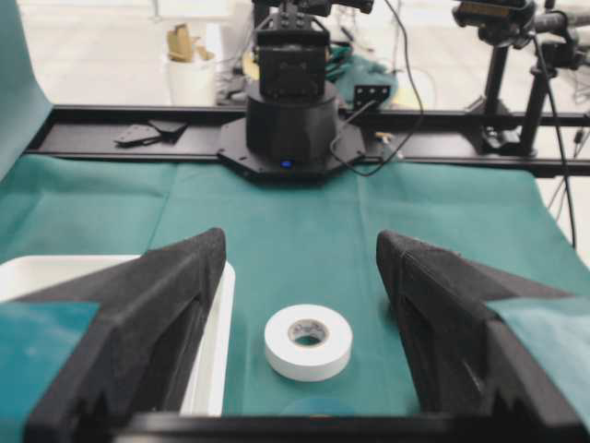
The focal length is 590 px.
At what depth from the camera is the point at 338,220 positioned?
713 mm

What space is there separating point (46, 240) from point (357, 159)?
42.1 cm

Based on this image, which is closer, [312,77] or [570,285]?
[570,285]

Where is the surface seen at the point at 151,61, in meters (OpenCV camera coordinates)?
(-0.869, -1.022, 3.827)

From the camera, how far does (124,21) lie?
472.7 cm

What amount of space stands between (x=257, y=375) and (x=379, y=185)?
375 millimetres

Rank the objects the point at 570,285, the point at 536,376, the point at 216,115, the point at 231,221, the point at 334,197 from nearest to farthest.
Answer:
the point at 536,376 → the point at 570,285 → the point at 231,221 → the point at 334,197 → the point at 216,115

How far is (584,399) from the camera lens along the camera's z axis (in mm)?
88

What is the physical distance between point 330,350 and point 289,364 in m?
0.037

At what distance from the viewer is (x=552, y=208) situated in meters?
0.769

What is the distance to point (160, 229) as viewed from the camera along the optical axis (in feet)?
2.251

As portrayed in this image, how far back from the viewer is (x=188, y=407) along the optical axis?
0.458 m

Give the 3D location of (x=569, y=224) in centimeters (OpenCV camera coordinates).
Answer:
(35.4, 0.8, 72.9)

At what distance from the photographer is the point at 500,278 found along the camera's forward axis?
115 millimetres

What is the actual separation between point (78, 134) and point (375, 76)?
0.501 metres

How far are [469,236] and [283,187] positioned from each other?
0.245 meters

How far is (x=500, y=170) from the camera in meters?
0.849

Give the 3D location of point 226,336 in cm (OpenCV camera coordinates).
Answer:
(-4.8, 9.6, 47.9)

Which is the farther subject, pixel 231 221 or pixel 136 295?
pixel 231 221

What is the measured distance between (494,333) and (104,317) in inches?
2.44

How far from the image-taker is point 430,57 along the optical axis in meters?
3.749

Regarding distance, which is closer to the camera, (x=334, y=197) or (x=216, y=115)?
(x=334, y=197)

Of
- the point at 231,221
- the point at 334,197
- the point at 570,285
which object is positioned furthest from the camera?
the point at 334,197
